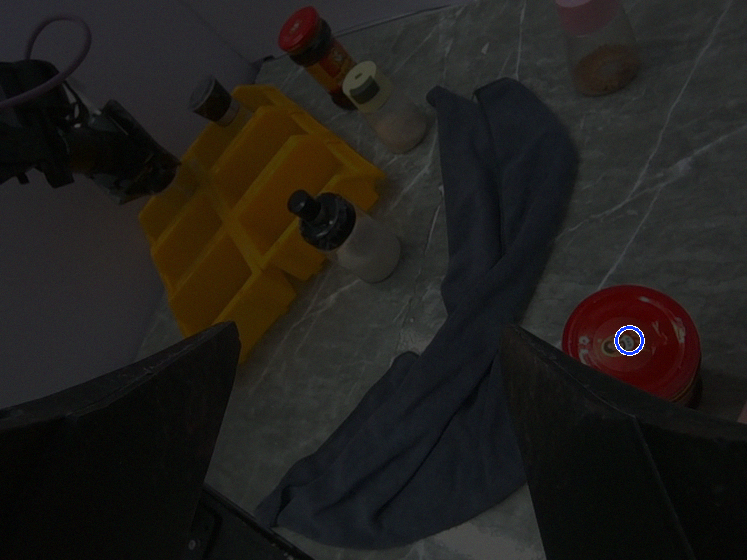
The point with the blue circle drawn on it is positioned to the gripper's right.
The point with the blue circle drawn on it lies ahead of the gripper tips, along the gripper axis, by 0.05 m.
